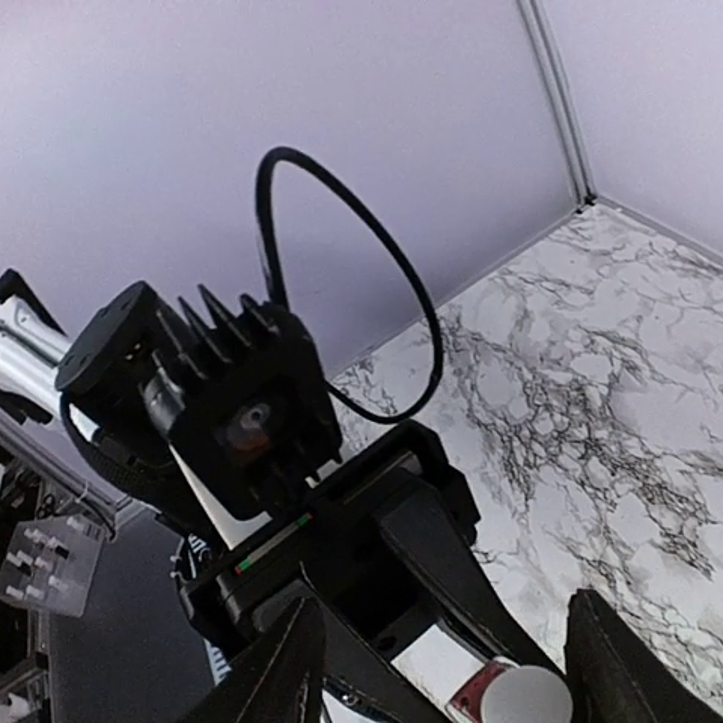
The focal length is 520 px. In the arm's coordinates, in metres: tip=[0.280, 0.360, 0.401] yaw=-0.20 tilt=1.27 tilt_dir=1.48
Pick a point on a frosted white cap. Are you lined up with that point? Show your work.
Frosted white cap: pixel (523, 693)
Spot straight below the gripper: (489, 653)
Offset right in the image: about 0.016 m
Offset up in the image: about -0.016 m
Image right, in the arm's axes = (cos(yaw), sin(yaw)) = (cos(-0.20), sin(-0.20)) = (0.980, -0.199)
Image up, in the arm's axes = (-sin(yaw), cos(yaw)) = (0.199, 0.980)
Move = offset right * image right + offset up * image up = 0.016 * (0.980, -0.199) + (-0.016) * (0.199, 0.980) = (0.012, -0.019) m
Goal = tip + move = (0.280, 0.360) + (0.012, -0.019) = (0.292, 0.341) m
Length of the move = sqrt(0.012^2 + (-0.019)^2) = 0.022 m
Lined up (within 0.02 m)? 0.022 >= 0.02, so no
